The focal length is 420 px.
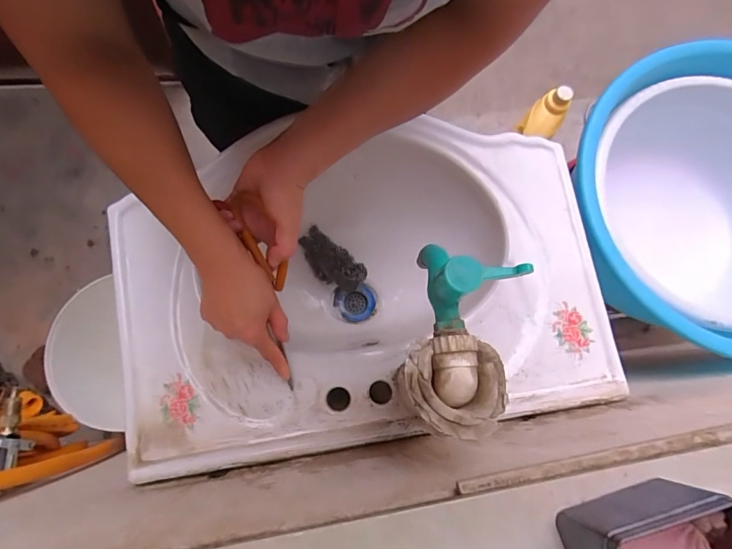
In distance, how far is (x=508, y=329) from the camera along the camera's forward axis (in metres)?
0.535

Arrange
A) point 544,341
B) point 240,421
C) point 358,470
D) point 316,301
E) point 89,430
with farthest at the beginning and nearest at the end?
point 89,430 → point 316,301 → point 544,341 → point 240,421 → point 358,470

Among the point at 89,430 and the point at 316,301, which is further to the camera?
the point at 89,430

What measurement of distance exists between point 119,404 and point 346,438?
56.0 cm

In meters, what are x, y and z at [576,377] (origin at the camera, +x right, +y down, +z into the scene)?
(0.251, 0.124, 0.520)

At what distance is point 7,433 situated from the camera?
554mm

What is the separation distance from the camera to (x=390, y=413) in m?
0.491

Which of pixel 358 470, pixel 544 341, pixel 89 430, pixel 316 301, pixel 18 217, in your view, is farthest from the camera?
pixel 18 217

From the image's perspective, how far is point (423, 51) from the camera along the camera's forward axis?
1.196 ft

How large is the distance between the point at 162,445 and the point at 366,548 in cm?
29.1

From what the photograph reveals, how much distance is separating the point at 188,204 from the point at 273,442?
0.277 metres

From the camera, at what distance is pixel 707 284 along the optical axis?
780mm

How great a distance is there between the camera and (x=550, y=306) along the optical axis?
54.1 cm

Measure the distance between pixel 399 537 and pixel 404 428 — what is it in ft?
0.687

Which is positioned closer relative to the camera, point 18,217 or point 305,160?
point 305,160

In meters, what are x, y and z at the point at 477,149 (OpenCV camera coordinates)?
(0.145, -0.164, 0.569)

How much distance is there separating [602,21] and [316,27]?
68.39 inches

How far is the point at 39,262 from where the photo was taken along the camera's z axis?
4.179ft

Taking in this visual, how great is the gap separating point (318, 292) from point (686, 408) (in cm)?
46.0

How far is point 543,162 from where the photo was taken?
573 millimetres

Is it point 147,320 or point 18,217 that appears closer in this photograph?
point 147,320

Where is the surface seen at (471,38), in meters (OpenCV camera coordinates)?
(0.086, -0.194, 0.356)

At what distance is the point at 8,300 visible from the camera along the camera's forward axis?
4.037 ft
